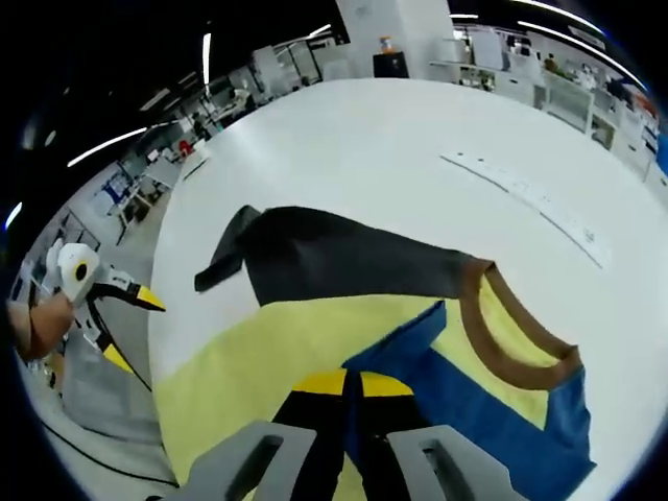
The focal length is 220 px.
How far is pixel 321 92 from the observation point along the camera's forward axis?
909mm

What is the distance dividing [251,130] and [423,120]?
745 millimetres

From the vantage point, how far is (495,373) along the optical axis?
125mm

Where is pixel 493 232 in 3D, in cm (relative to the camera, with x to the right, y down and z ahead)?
(15.7, -3.8, 19.7)

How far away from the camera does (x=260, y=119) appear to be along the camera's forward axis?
0.884 m

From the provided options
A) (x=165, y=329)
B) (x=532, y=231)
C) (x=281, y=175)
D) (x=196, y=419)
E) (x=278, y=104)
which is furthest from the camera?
(x=278, y=104)

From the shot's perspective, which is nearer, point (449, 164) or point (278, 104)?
point (449, 164)

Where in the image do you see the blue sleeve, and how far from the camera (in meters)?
[491,402], 0.114 meters

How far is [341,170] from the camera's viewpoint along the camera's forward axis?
331 millimetres

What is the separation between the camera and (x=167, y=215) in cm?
52.2

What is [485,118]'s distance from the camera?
1.164 ft

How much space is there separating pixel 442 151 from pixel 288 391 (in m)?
0.383

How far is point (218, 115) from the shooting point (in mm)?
3532

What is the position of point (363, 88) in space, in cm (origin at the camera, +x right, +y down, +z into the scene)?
(7.8, -79.1, 73.5)

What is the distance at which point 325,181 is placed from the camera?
0.326 m

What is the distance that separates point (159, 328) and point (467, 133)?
64.9 cm

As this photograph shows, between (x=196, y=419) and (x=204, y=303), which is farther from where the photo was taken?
(x=204, y=303)

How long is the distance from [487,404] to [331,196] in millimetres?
297
